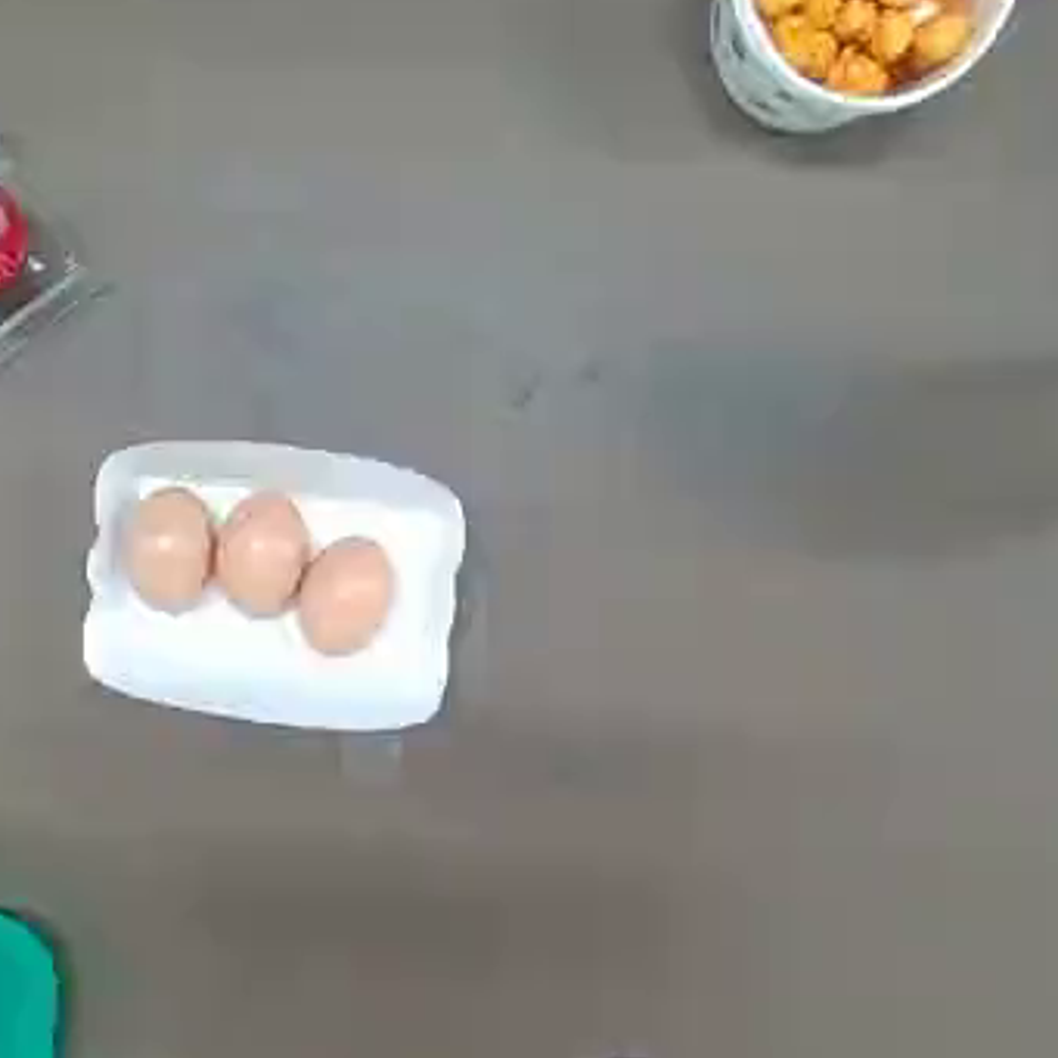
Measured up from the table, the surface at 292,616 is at 0.016 m.
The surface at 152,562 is 0.039 m above the table.
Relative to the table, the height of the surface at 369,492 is 0.016 m.
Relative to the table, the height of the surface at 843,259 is 0.000 m.
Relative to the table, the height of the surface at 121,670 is 0.016 m.
